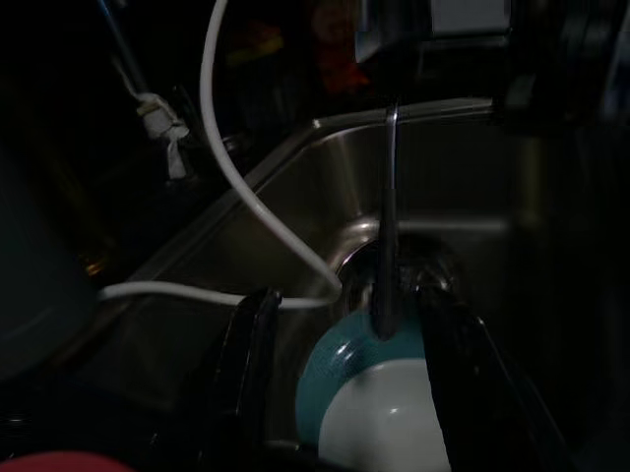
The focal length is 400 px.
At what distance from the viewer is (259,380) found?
78mm

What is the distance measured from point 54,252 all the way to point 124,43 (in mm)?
250

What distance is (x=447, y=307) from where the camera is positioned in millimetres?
92

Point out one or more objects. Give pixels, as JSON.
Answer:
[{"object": "metal utensil", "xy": [386, 237]}]

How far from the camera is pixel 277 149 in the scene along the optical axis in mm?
580

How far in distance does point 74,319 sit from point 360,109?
49.8 centimetres

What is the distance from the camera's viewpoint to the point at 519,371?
0.234ft

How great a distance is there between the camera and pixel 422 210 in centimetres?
64.2

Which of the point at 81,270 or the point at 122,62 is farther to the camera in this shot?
the point at 122,62

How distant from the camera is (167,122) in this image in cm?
45.3

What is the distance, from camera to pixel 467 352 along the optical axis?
7.9 cm

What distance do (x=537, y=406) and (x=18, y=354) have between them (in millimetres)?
322

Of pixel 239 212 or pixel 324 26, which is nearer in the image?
pixel 239 212

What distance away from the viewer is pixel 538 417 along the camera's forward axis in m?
0.064

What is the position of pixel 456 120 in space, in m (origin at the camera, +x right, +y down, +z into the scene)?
(0.190, -0.158, 0.556)

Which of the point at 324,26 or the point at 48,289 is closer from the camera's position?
the point at 48,289

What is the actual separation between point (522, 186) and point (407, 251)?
201 millimetres

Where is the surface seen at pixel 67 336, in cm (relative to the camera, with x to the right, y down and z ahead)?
(-18.6, 7.7, 29.2)
